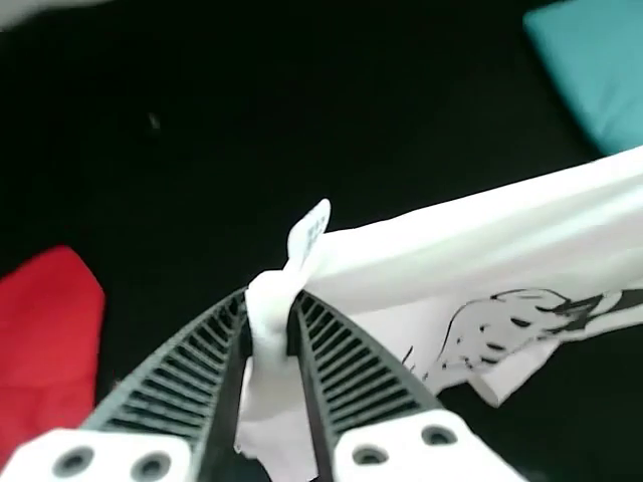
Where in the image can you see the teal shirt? x=593, y=70
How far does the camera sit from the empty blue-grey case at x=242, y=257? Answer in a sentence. No empty blue-grey case in view, so I can't say.
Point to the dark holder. I can't find the dark holder in this picture.
